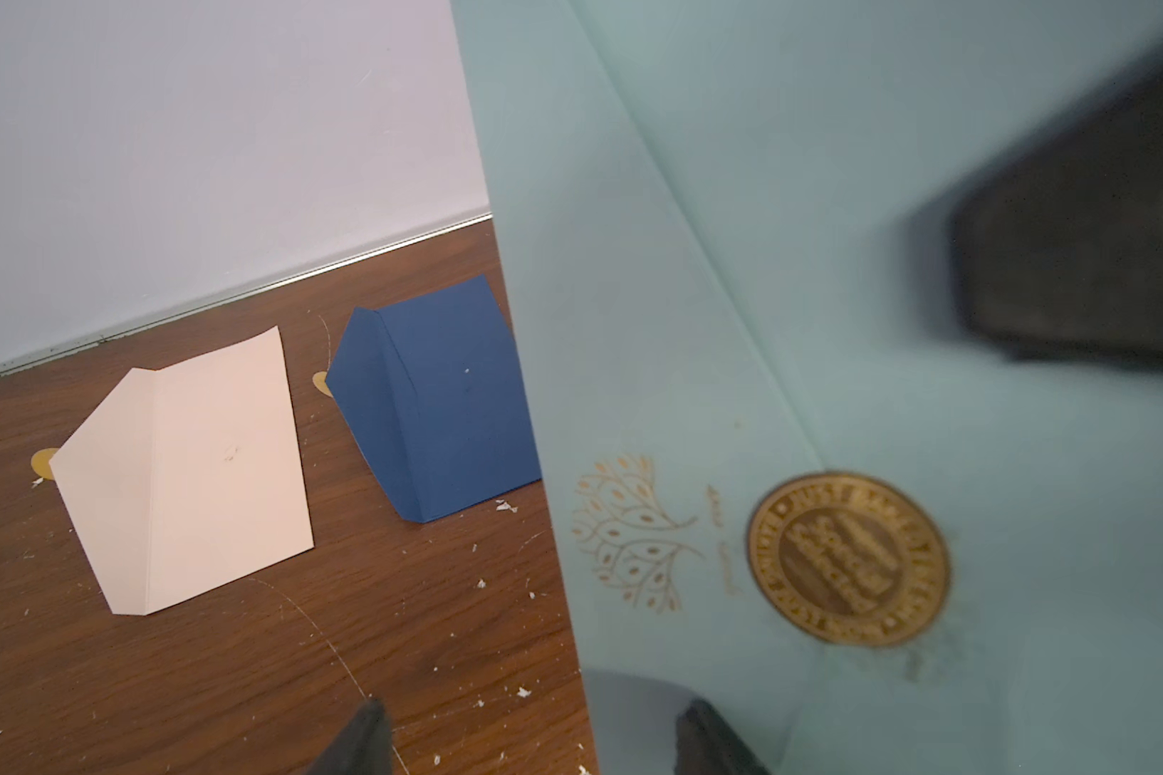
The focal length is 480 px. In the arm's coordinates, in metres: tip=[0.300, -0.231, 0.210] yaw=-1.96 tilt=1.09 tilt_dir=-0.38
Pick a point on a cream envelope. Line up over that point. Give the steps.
Cream envelope: pixel (180, 464)
Going straight down, the gripper lands at: (543, 772)
Gap right in the picture ≈ -0.278 m
Gap up in the picture ≈ 0.191 m
Picture right, in the arm's axes = (cos(yaw), sin(yaw)) = (cos(-1.96), sin(-1.96)) = (-0.379, -0.925)
Picture up, in the arm's axes = (-sin(yaw), cos(yaw)) = (0.925, -0.379)
Move = gap right × picture right + gap up × picture up = -0.278 × (-0.379, -0.925) + 0.191 × (0.925, -0.379) = (0.282, 0.185) m
Goal = tip + move = (0.300, -0.231) + (0.282, 0.185) = (0.582, -0.046) m
Distance to move = √(0.282² + 0.185²) = 0.337 m
Already lined up (within 0.02 m)? 0.337 ≥ 0.02, so no
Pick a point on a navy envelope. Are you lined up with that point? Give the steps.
Navy envelope: pixel (426, 387)
Going straight down, the gripper lands at: (543, 772)
Gap right in the picture ≈ -0.088 m
Gap up in the picture ≈ 0.245 m
Picture right, in the arm's axes = (cos(yaw), sin(yaw)) = (cos(-1.96), sin(-1.96)) = (-0.379, -0.925)
Picture up, in the arm's axes = (-sin(yaw), cos(yaw)) = (0.925, -0.379)
Move = gap right × picture right + gap up × picture up = -0.088 × (-0.379, -0.925) + 0.245 × (0.925, -0.379) = (0.260, -0.011) m
Goal = tip + move = (0.300, -0.231) + (0.260, -0.011) = (0.560, -0.242) m
Distance to move = √(0.260² + (-0.011)²) = 0.260 m
Lined up (within 0.02 m)? 0.260 ≥ 0.02, so no
